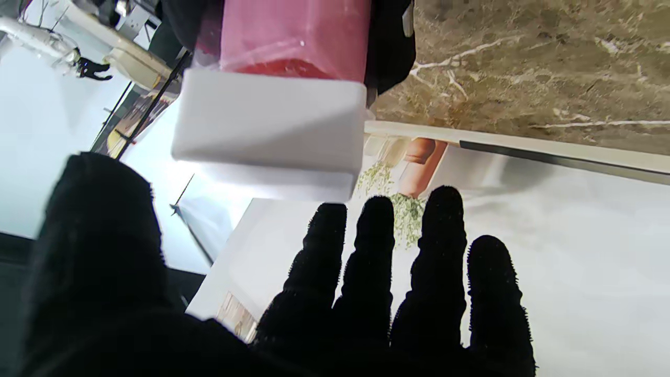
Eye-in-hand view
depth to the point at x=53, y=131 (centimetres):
238
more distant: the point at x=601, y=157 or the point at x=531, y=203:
point at x=531, y=203
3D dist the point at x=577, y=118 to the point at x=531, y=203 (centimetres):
19
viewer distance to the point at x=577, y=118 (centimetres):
39
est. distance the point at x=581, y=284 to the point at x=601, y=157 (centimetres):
20
